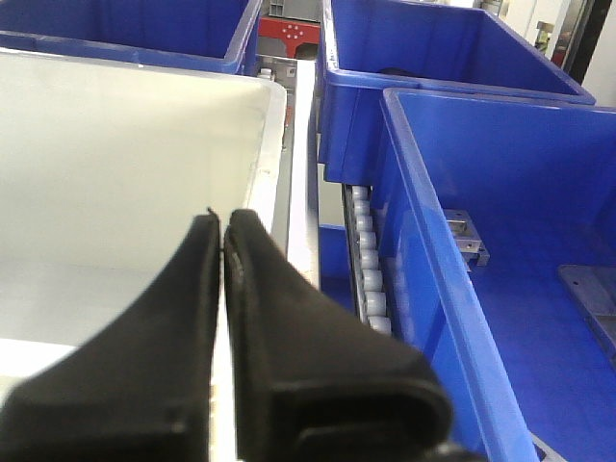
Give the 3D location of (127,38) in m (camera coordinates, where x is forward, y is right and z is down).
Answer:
(0.871, -0.330, -0.325)

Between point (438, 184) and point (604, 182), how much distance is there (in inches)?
8.12

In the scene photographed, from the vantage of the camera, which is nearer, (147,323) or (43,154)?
(147,323)

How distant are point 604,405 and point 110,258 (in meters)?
0.46

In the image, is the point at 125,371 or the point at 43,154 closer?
the point at 125,371

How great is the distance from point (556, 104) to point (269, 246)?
566mm

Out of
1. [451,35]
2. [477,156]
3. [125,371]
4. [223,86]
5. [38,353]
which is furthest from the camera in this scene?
[451,35]

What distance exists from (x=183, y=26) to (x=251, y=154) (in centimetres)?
58.0

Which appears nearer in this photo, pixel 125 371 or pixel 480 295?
pixel 125 371

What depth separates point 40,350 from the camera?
0.585ft

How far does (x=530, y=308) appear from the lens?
1.625 ft

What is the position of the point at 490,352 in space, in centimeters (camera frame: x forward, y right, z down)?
(24.2, 9.2, 7.0)

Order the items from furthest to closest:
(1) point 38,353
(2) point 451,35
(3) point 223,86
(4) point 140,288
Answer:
(2) point 451,35 → (4) point 140,288 → (3) point 223,86 → (1) point 38,353

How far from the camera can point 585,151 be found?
1.918 feet

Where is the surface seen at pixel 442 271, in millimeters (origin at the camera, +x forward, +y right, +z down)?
(305, 86, 36)

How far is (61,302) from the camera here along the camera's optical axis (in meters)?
0.42

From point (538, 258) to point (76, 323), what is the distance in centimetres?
50.2

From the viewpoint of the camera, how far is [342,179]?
644 millimetres

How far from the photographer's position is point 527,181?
0.60 metres

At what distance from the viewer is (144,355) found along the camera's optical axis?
0.06 metres

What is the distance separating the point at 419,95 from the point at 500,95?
0.10 meters

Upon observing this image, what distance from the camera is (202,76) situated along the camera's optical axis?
368 millimetres

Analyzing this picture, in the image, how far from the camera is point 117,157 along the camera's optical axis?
1.305ft
